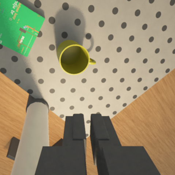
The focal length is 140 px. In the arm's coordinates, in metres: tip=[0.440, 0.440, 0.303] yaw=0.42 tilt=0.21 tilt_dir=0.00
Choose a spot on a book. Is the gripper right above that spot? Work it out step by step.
Book: at (3, 22)
Spot straight below the gripper: (55, 47)
Gap right in the picture ≈ -0.142 m
Gap up in the picture ≈ 0.079 m
Picture right, in the arm's axes = (cos(yaw), sin(yaw)) = (cos(0.42), sin(0.42)) = (0.913, 0.408)
Picture up, in the arm's axes = (-sin(yaw), cos(yaw)) = (-0.408, 0.913)
Move = gap right × picture right + gap up × picture up = -0.142 × (0.913, 0.408) + 0.079 × (-0.408, 0.913) = (-0.162, 0.014) m
Goal = tip + move = (0.440, 0.440) + (-0.162, 0.014) = (0.278, 0.454) m
Length of the move = √((-0.162)² + 0.014²) = 0.163 m
Lined up (within 0.02 m)? 0.163 ≥ 0.02, so no
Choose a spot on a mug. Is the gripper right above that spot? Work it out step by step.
Mug: at (73, 57)
Spot straight below the gripper: (55, 47)
Gap right in the picture ≈ 0.061 m
Gap up in the picture ≈ -0.037 m
Picture right, in the arm's axes = (cos(yaw), sin(yaw)) = (cos(0.42), sin(0.42)) = (0.913, 0.408)
Picture up, in the arm's axes = (-sin(yaw), cos(yaw)) = (-0.408, 0.913)
Move = gap right × picture right + gap up × picture up = 0.061 × (0.913, 0.408) + (-0.037) × (-0.408, 0.913) = (0.071, -0.009) m
Goal = tip + move = (0.440, 0.440) + (0.071, -0.009) = (0.511, 0.431) m
Length of the move = √(0.071² + (-0.009)²) = 0.072 m
Lined up (within 0.02 m)? 0.072 ≥ 0.02, so no
